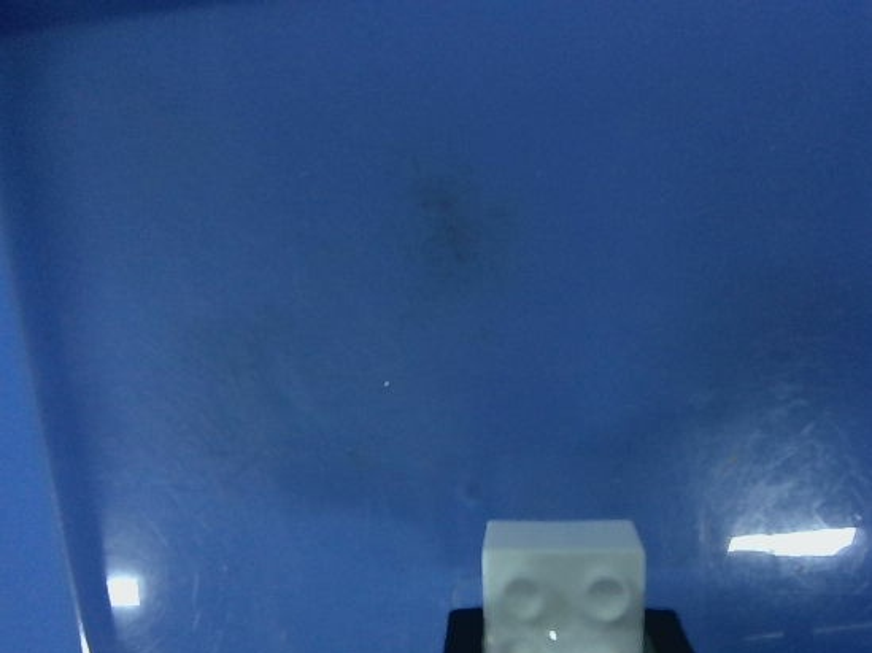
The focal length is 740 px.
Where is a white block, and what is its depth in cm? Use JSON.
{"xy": [563, 580], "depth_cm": 14.3}
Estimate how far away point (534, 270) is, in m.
0.181
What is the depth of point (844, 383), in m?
0.182
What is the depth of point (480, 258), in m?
0.181
